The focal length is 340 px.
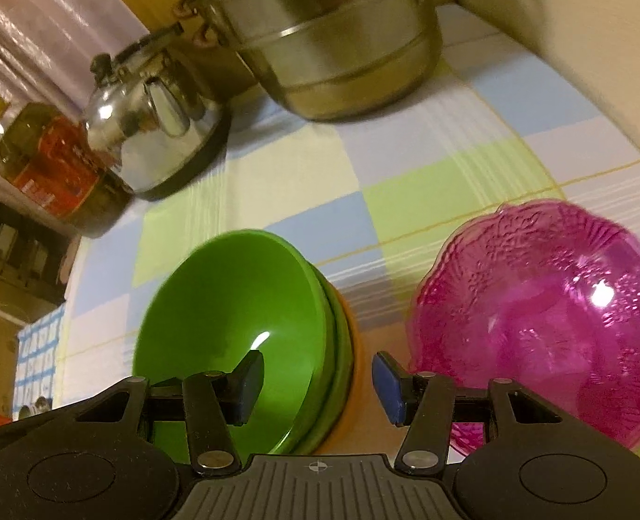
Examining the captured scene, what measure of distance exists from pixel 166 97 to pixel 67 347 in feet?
1.419

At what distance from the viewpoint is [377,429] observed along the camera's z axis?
0.768 feet

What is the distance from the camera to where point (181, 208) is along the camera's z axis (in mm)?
487

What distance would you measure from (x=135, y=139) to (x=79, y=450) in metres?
0.498

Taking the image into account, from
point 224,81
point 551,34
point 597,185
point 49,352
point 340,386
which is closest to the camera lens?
point 340,386

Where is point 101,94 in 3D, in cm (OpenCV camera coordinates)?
(-33.0, -25.7, 41.3)

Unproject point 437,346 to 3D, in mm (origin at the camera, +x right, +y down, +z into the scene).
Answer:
(73, 54, 206)

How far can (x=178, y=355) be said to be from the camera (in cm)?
19.9

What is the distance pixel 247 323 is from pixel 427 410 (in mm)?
159

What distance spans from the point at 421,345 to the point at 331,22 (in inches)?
12.12

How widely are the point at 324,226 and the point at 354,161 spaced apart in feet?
0.285

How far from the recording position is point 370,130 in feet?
1.283

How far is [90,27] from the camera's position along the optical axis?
0.963 m

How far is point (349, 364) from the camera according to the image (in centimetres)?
17.5

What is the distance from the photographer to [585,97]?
28.3cm

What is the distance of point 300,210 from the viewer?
0.377 metres

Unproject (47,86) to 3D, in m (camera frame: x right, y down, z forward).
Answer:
(-1.228, -0.807, 1.079)

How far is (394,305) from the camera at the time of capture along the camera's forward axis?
0.914ft

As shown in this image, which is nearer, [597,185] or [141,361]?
[141,361]

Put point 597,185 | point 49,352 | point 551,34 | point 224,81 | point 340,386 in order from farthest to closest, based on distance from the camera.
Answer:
point 49,352
point 224,81
point 551,34
point 597,185
point 340,386

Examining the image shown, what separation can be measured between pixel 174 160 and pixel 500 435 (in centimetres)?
52.4

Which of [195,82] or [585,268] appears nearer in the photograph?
[585,268]

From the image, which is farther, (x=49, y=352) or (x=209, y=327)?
(x=49, y=352)
